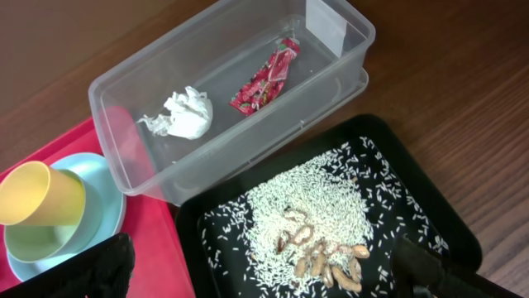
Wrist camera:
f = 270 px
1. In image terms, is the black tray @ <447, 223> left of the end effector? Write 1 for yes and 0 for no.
0
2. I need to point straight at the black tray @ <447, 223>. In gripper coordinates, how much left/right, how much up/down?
7.3 inches to the right and 4.3 inches down
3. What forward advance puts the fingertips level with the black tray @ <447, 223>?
5.5 inches
